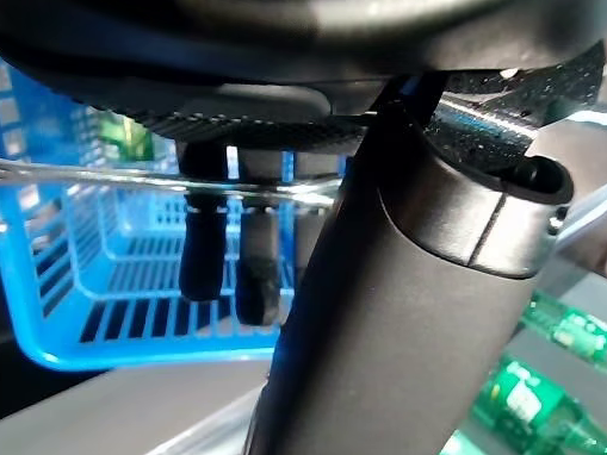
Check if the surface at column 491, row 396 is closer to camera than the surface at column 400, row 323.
no
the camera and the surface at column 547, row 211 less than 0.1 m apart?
yes
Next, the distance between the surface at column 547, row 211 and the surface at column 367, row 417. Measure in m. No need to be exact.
0.05
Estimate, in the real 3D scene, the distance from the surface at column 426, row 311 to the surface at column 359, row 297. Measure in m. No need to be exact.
0.01
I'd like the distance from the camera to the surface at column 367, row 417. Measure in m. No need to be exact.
0.07
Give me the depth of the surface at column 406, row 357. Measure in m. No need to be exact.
0.06
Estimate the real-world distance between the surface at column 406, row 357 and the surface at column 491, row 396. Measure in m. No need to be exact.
0.43
